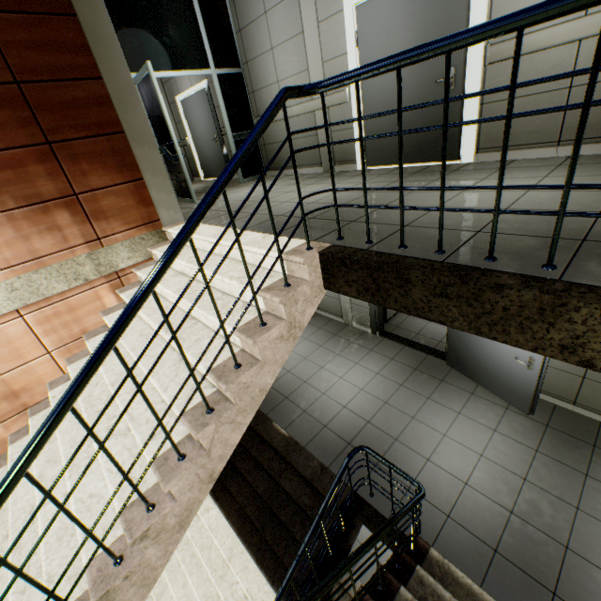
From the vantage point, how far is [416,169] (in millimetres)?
4219

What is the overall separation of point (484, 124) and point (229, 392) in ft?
13.8

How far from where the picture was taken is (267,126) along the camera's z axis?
1694mm

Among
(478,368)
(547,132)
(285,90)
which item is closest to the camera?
(285,90)

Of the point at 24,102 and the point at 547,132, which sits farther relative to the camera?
the point at 547,132

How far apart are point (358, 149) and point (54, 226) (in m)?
4.37

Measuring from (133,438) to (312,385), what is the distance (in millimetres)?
3854

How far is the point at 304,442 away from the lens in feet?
15.7

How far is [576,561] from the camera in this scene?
306cm

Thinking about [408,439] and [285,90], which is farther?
[408,439]

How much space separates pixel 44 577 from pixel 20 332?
2.36 meters

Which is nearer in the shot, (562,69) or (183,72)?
(562,69)

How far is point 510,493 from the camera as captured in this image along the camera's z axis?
3.67 m

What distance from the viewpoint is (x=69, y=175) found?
3168mm

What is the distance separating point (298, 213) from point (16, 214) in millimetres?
2799

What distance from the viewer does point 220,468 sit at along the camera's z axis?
1996mm

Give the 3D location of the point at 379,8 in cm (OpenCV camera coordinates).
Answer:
(103, -377, 389)

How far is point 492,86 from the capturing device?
11.3 ft

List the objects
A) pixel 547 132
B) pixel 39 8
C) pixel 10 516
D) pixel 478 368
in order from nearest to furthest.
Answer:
pixel 10 516, pixel 39 8, pixel 547 132, pixel 478 368

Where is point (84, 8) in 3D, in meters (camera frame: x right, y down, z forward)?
(-2.10, -2.84, 2.92)

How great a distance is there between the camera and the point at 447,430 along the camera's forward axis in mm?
4516

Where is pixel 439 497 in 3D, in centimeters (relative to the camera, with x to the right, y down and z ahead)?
(175, 247, 377)

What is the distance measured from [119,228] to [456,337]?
5288 millimetres
